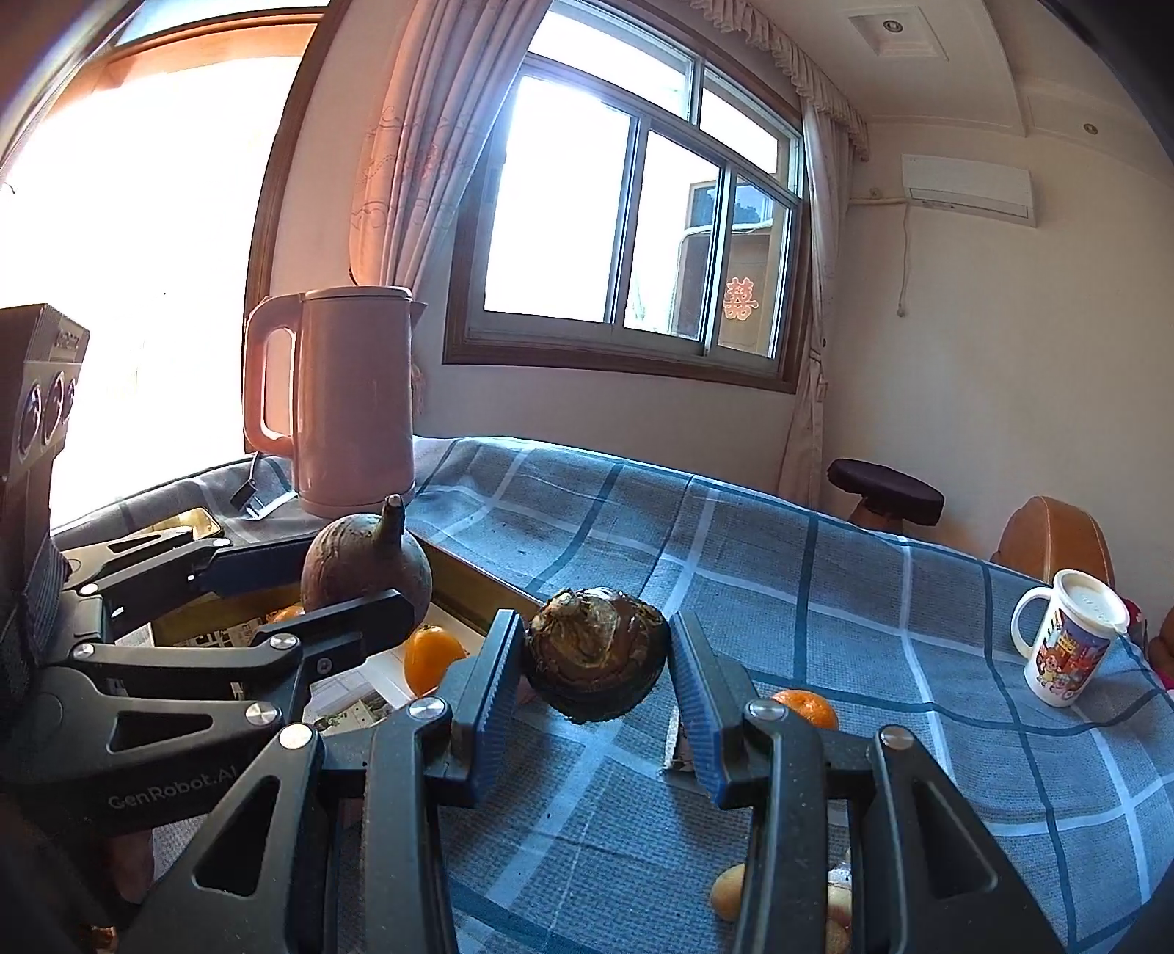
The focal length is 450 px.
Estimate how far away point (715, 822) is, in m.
0.164
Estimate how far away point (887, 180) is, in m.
1.637
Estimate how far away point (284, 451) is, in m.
0.394
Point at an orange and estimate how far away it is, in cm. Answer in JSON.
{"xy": [429, 656], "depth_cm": 20.7}
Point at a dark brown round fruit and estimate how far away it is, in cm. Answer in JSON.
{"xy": [599, 661], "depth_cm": 10.8}
